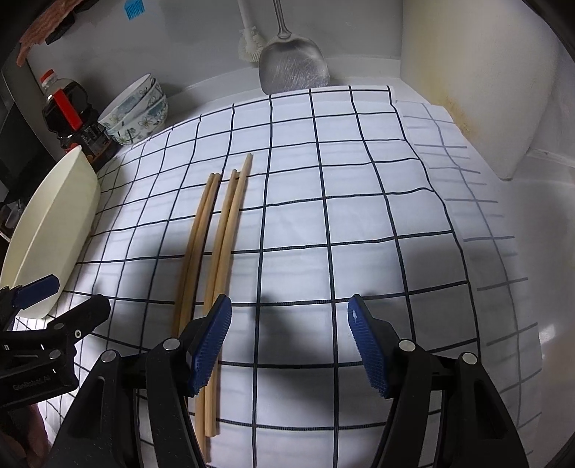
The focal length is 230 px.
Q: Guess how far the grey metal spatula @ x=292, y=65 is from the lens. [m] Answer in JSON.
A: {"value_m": 0.238}
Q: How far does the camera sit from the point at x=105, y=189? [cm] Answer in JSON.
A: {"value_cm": 26.1}
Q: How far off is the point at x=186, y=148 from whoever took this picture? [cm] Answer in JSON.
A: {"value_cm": 24.9}
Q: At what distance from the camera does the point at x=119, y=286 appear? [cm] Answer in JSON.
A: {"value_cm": 16.7}
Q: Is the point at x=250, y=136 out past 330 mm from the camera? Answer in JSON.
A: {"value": false}
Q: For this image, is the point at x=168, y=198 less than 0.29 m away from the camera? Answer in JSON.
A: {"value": true}
